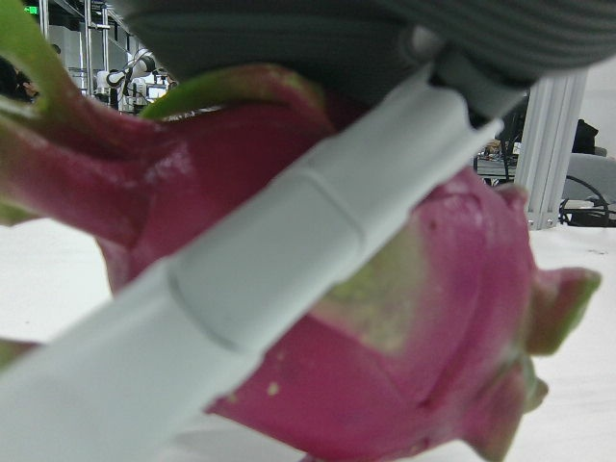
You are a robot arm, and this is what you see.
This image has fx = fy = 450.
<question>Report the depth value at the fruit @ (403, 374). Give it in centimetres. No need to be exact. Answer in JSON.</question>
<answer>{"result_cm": 10}</answer>
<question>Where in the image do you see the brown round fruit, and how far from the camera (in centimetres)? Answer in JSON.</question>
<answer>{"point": null, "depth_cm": null}</answer>
